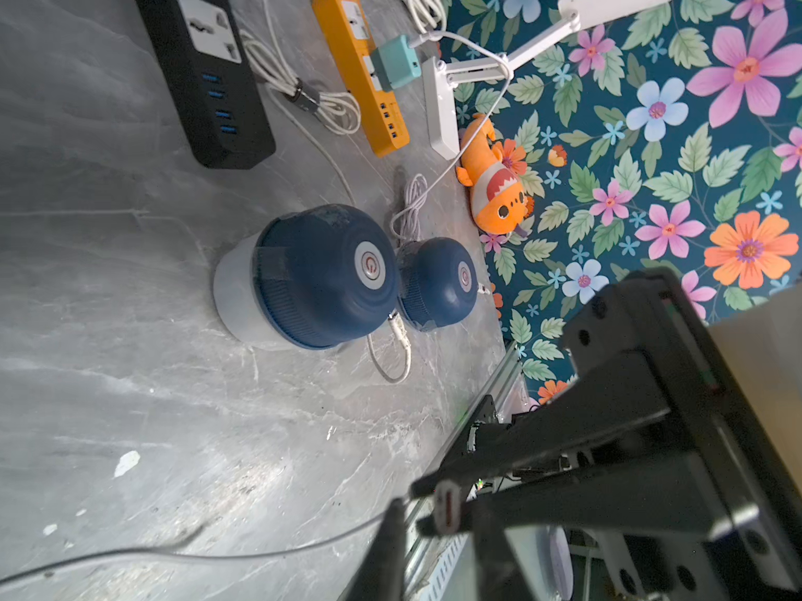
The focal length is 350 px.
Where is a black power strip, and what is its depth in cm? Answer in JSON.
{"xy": [192, 29], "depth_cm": 23.0}
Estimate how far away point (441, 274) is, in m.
0.330
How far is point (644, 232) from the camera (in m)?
0.670
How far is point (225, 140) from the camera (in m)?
0.240
